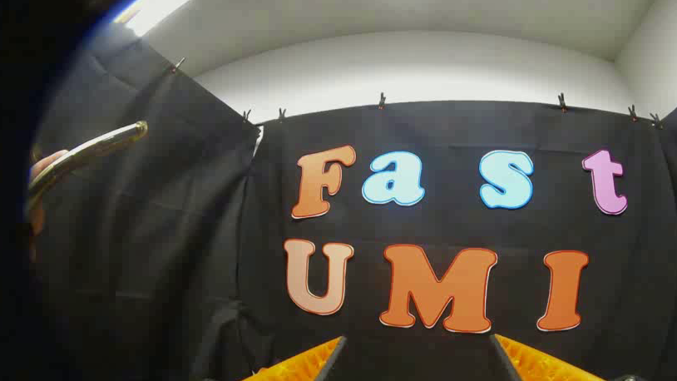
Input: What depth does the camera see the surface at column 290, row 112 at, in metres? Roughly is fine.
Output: 1.39 metres
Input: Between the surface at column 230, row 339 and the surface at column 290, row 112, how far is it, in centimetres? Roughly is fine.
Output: 125 centimetres
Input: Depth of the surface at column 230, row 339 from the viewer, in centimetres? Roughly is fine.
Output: 95 centimetres
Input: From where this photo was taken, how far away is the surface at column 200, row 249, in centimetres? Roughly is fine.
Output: 101 centimetres
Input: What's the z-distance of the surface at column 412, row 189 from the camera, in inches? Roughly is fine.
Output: 33 inches
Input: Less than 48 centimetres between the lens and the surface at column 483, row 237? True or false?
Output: False
